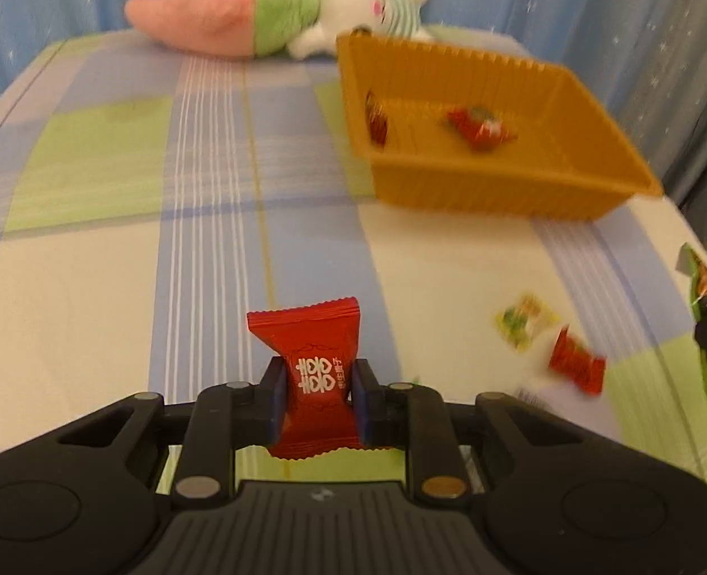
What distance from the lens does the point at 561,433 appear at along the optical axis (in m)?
0.078

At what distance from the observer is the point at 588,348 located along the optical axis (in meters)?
0.271

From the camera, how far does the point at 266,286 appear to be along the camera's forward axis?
268 millimetres

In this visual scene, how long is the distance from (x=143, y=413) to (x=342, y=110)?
1.225 ft

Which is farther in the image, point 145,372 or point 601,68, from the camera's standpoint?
point 601,68

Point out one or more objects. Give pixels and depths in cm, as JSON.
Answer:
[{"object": "red foil candy packet", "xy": [312, 379], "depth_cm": 14.8}]

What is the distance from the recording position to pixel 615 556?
0.137 ft

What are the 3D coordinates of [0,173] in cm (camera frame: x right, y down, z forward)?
(-34.4, -10.8, 29.3)

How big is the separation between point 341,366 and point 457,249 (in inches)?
7.32

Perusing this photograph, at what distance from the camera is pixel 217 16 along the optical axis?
35.2 cm

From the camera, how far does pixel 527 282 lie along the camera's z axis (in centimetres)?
29.9

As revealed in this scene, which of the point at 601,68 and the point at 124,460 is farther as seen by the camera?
the point at 601,68

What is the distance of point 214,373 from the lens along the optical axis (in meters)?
0.230

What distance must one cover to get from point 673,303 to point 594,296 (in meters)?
0.104

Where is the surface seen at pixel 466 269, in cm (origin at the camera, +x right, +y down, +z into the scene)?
(8.2, -1.3, 29.8)

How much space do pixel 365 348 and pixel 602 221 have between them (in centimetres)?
27.3

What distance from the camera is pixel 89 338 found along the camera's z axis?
227 millimetres

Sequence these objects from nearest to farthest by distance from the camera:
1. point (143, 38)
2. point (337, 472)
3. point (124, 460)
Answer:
point (124, 460) → point (337, 472) → point (143, 38)
